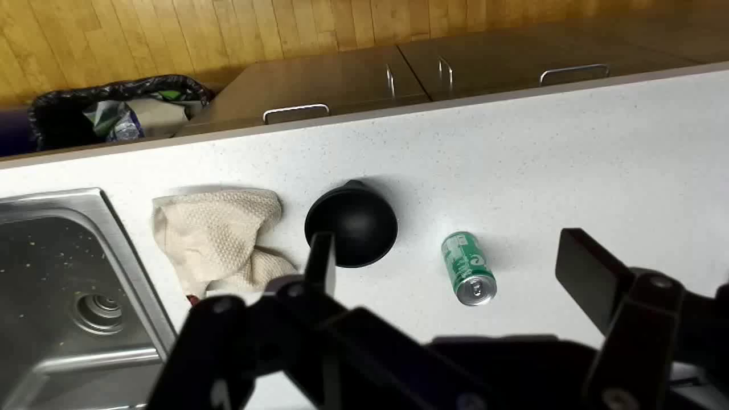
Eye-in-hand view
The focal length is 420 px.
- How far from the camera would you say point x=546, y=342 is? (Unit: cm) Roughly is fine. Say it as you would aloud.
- ten centimetres
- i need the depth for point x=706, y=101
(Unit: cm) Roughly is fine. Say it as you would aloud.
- fifty-four centimetres
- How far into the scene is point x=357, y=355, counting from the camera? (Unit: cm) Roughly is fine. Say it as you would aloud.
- nine centimetres
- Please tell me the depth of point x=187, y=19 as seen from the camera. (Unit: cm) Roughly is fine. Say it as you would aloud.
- one hundred twenty-eight centimetres
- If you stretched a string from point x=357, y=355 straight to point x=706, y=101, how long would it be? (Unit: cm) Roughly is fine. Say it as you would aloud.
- sixty-five centimetres
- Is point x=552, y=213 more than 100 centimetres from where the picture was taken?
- no
